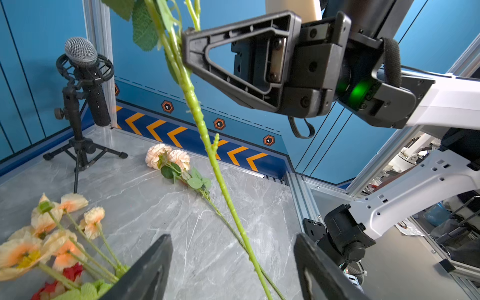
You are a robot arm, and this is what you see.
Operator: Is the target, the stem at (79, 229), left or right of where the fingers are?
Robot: left
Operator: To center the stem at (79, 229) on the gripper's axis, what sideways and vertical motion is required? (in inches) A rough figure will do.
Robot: left 12, down 7
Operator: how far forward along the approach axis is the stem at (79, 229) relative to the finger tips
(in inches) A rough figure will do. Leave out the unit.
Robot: 6
